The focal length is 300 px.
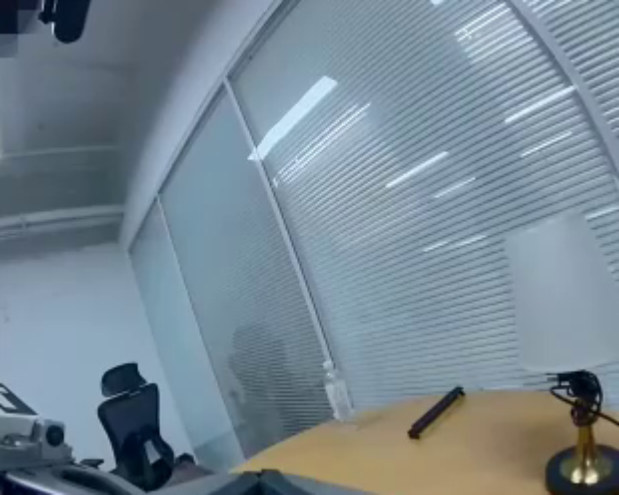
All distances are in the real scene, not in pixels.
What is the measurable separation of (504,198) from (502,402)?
20.84 inches

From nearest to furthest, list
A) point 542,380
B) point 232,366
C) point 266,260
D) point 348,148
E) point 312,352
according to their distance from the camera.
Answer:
point 542,380, point 348,148, point 312,352, point 266,260, point 232,366

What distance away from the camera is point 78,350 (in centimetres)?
234.0

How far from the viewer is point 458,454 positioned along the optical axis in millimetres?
501

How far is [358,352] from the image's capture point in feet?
3.615

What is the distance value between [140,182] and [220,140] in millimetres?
1158

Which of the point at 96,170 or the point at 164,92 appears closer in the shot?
the point at 164,92

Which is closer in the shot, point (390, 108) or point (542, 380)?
point (542, 380)

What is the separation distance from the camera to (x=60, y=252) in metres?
2.613

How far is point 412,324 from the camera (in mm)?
955

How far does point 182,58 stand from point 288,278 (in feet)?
4.974

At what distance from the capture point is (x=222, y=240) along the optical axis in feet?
5.456

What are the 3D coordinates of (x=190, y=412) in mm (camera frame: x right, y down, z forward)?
(-1086, 1482, 2338)

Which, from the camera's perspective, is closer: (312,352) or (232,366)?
(312,352)

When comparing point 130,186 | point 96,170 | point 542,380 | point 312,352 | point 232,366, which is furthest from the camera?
point 96,170

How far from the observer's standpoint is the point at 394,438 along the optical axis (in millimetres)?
667

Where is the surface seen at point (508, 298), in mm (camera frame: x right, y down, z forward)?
(547, 114, 762)

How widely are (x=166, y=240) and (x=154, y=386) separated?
1115 millimetres

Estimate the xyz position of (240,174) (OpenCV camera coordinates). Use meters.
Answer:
(-0.332, -0.368, 1.501)

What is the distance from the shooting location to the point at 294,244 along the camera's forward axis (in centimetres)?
129.6

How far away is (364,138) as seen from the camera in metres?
1.043

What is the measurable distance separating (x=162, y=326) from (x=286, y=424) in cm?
166.9

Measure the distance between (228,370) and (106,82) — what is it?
249.0 cm
